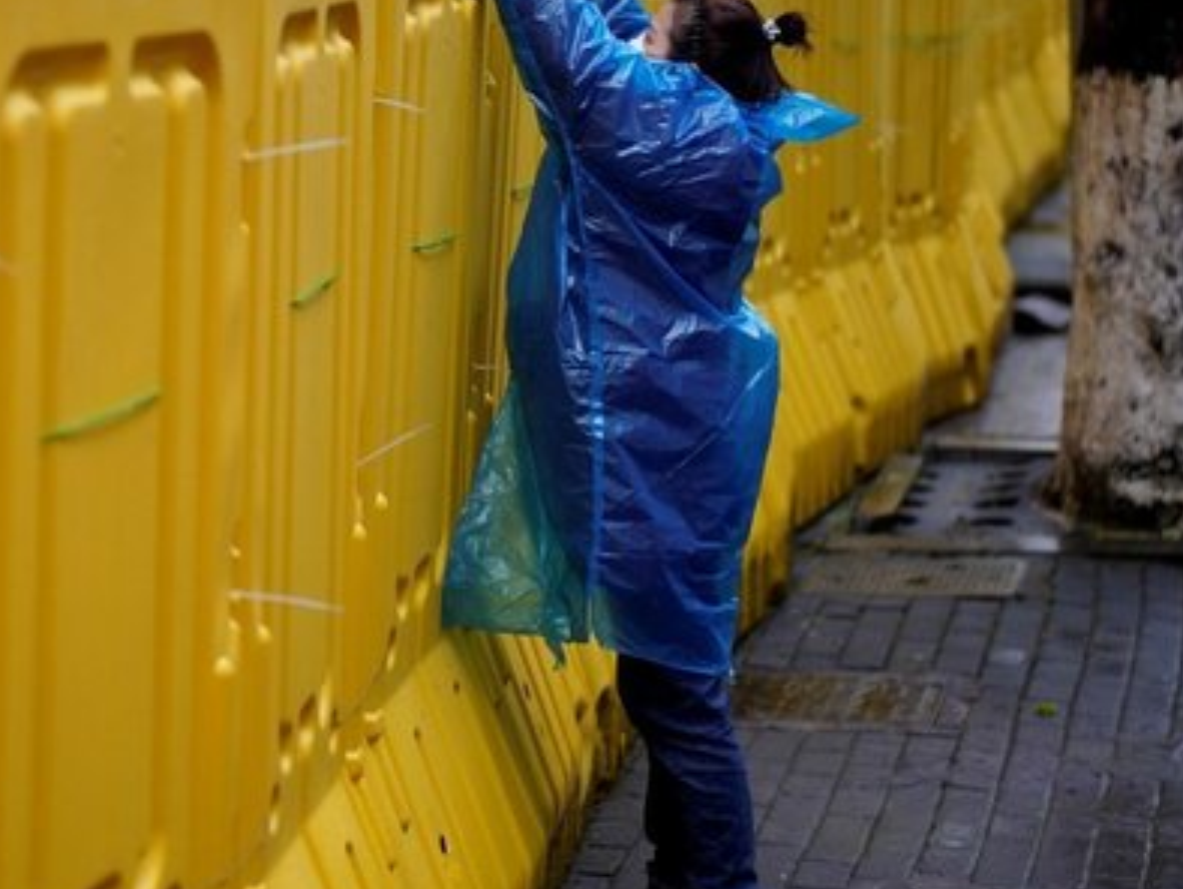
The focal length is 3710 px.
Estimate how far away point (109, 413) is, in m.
4.297
